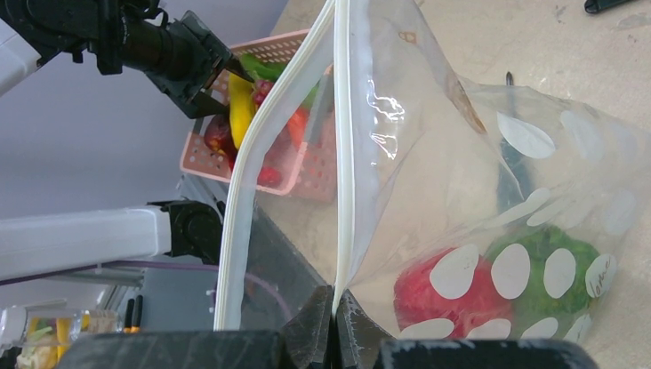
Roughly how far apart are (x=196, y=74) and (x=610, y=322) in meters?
0.504

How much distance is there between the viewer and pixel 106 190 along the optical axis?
0.711 metres

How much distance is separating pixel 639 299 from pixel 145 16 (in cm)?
53.4

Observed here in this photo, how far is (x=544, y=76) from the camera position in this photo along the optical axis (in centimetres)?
35.8

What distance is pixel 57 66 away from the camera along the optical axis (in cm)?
58.7

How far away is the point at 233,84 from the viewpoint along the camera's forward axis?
0.591 meters

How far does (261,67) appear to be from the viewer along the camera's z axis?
59.6 cm

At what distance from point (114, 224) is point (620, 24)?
20.51 inches

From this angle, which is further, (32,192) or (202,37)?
(32,192)

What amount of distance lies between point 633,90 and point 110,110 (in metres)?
0.701

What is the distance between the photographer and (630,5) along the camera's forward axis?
32.3 cm

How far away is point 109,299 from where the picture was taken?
2.677 ft

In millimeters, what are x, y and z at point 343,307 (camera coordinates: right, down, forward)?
(5, 35, 108)

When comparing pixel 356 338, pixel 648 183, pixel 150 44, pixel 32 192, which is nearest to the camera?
pixel 356 338

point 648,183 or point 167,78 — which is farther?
point 167,78

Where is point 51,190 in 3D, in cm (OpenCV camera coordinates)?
(-46.2, 1.1, 66.0)

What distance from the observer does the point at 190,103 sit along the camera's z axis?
53.1 centimetres

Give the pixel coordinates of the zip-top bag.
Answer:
(454, 132)

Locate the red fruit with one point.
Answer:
[413,294]
